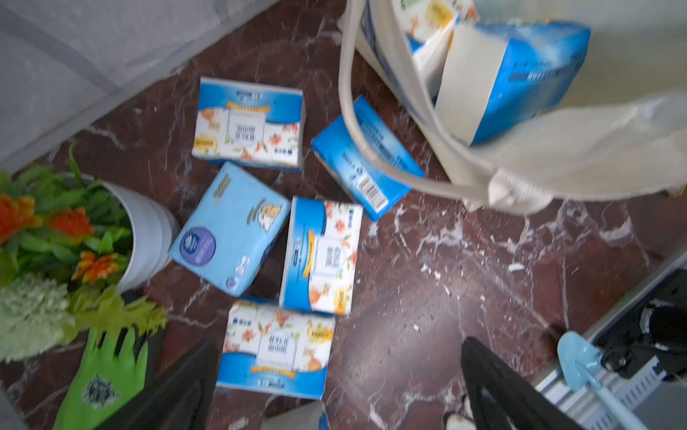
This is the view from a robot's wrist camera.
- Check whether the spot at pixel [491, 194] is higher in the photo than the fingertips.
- Yes.
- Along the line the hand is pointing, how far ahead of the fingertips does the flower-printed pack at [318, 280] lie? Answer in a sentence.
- The forward distance from the fingertips along the gripper's pointing direction to the flower-printed pack at [318, 280] is 170mm.
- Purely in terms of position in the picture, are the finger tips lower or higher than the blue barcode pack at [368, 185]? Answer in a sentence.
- In the picture, the finger tips appear lower than the blue barcode pack at [368, 185].
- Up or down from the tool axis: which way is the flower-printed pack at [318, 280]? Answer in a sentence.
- For pointing at the flower-printed pack at [318, 280], the required vertical shift in the gripper's frame is down.
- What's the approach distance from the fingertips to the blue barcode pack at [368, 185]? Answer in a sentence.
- The forward distance from the fingertips along the gripper's pointing direction to the blue barcode pack at [368, 185] is 230mm.
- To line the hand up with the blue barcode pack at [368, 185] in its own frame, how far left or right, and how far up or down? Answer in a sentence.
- The alignment correction needed for the blue barcode pack at [368, 185] in gripper coordinates is 34mm right and 22mm down.
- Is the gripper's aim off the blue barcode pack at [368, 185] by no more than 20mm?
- no
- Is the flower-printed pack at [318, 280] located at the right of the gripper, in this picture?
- no
